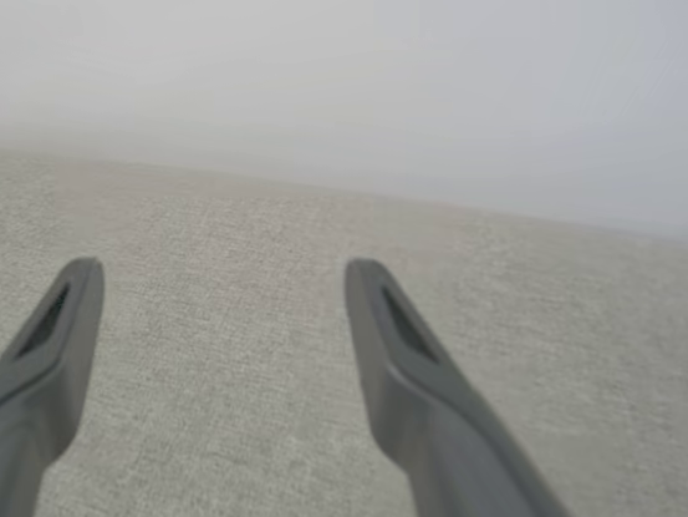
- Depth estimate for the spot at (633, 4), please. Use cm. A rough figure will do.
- 44 centimetres
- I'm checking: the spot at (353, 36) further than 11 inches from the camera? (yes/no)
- yes
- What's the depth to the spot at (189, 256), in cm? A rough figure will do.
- 31 centimetres
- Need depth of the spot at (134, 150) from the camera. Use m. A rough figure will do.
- 0.57 metres
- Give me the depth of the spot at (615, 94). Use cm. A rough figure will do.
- 48 centimetres
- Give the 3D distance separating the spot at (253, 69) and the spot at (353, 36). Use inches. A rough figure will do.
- 3 inches
